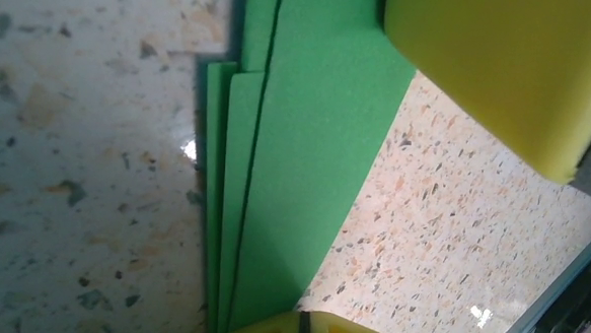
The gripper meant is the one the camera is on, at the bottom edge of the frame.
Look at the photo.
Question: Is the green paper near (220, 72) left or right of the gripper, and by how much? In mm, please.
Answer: 12 mm to the left

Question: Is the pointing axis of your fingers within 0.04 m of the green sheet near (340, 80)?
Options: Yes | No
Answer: No

